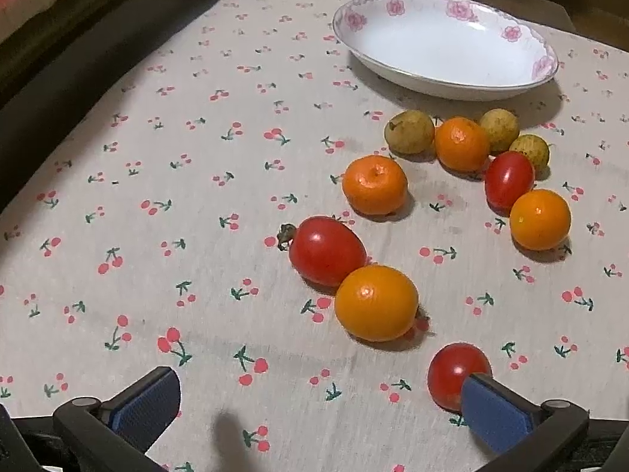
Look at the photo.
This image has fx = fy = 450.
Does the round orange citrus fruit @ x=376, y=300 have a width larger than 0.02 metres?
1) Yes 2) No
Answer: 1)
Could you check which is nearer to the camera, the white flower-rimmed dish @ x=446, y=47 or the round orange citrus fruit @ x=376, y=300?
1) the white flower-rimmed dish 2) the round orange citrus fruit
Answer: 2)
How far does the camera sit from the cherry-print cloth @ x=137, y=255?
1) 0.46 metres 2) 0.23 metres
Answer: 2)
